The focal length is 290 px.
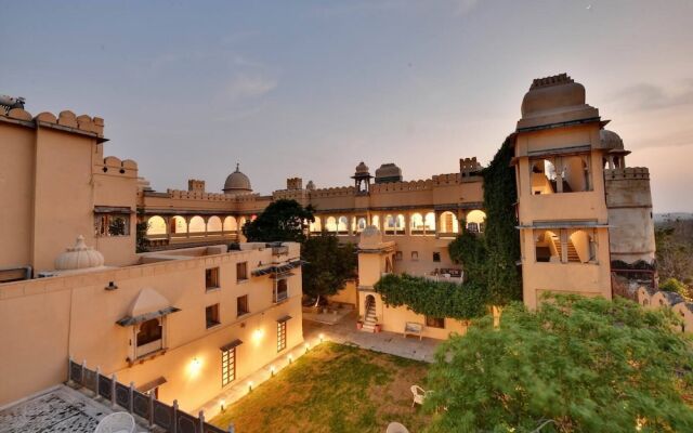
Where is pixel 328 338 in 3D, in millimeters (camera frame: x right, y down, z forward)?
(-1304, 8894, 21062)

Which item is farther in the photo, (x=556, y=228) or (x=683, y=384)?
(x=556, y=228)

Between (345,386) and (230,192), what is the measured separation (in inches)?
1340

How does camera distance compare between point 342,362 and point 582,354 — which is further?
point 342,362

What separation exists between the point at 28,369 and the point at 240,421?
7.57 metres

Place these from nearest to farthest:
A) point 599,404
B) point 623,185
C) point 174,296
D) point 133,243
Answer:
1. point 599,404
2. point 174,296
3. point 133,243
4. point 623,185

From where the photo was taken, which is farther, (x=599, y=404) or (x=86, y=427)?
(x=86, y=427)

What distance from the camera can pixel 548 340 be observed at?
19.2 ft

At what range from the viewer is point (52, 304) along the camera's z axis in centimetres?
961

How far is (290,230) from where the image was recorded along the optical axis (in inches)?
1029

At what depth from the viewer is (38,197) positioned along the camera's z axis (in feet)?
42.9

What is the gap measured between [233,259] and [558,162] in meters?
17.9

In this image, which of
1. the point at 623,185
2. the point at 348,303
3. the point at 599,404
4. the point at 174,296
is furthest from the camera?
the point at 348,303

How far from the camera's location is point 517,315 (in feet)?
26.0

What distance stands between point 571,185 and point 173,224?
120 feet

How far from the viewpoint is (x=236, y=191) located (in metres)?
41.8

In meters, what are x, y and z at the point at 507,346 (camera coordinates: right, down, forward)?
(3.30, 2.67, 5.91)

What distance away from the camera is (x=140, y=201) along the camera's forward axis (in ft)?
90.0

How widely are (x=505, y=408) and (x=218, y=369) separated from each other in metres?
13.6

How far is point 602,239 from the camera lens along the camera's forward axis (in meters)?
13.6

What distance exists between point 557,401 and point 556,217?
11.9 m

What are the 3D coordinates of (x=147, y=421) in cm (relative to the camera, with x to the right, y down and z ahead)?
(-497, 514, 722)

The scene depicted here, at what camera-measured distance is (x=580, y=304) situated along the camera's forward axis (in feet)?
25.4
